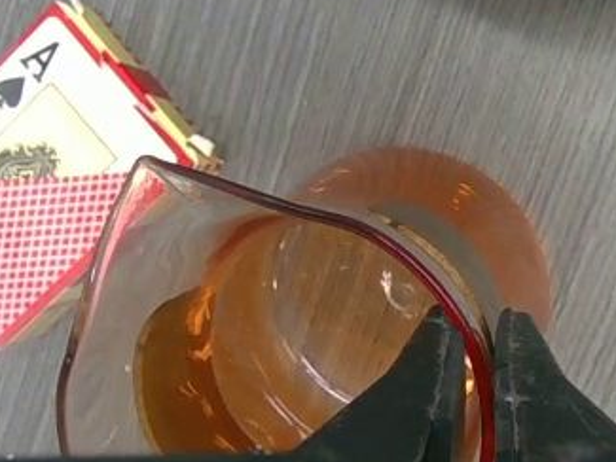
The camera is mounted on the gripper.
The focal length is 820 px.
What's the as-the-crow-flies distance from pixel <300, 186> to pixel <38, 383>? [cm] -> The distance is about 11.6 cm.
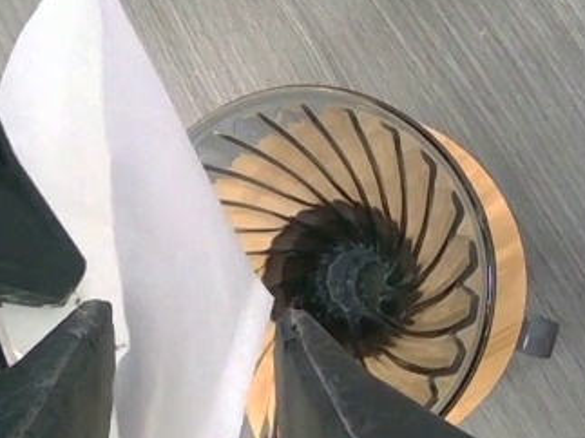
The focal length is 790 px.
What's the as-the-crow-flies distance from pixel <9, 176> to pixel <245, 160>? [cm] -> The distance is about 11.0 cm.
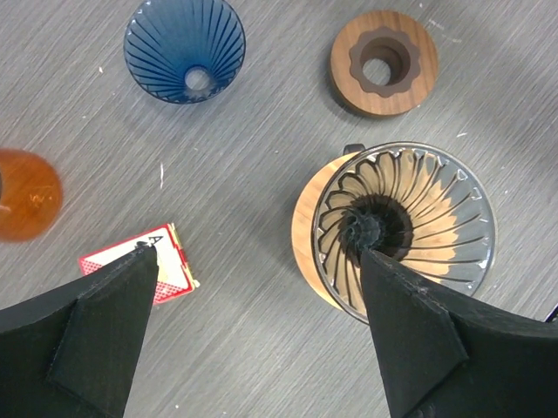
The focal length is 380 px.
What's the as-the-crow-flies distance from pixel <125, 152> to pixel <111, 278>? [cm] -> The distance is about 28.8 cm.
